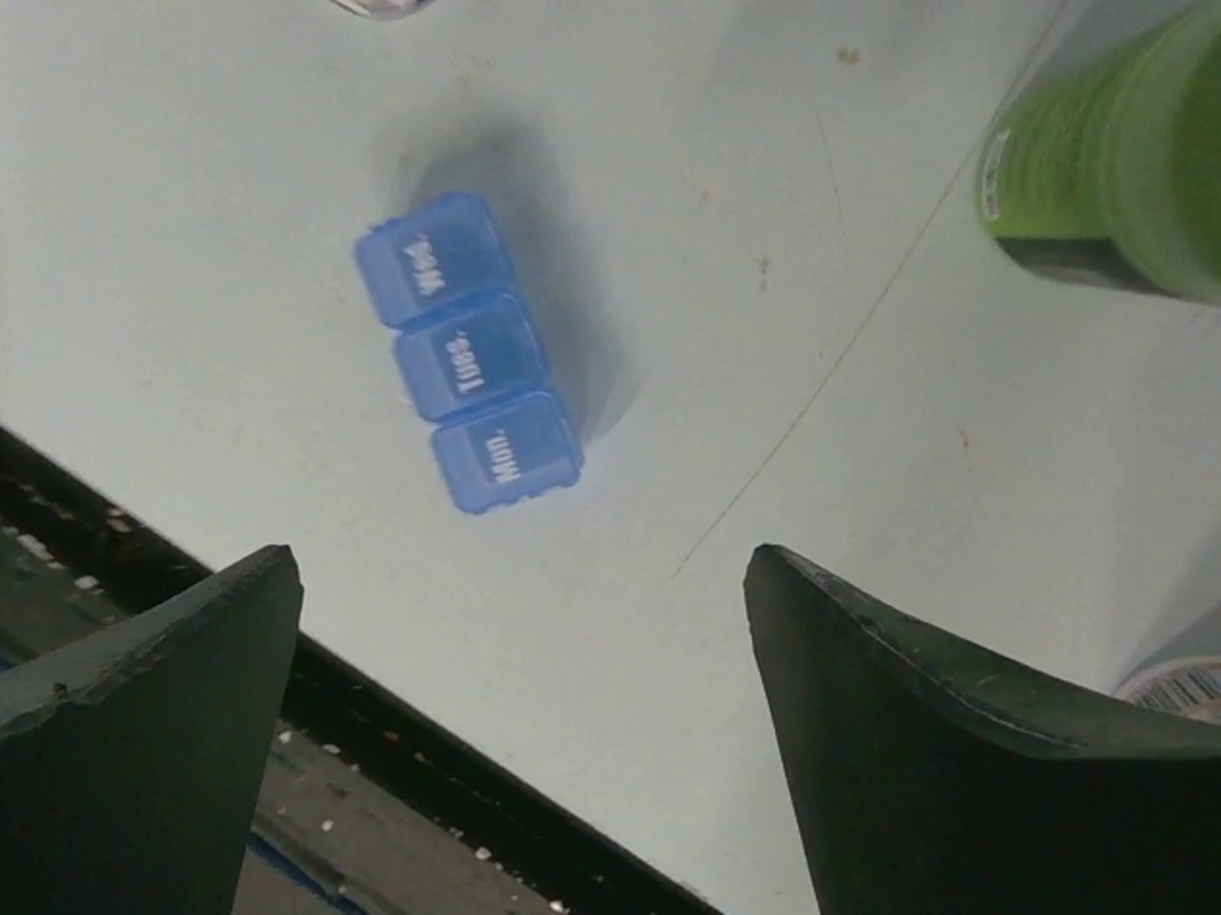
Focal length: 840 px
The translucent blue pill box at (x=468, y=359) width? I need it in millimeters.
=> About 27 mm across.
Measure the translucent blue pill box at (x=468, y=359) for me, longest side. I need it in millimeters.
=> About 39 mm, I think.
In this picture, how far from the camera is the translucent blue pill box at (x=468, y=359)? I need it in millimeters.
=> I'd estimate 231 mm.
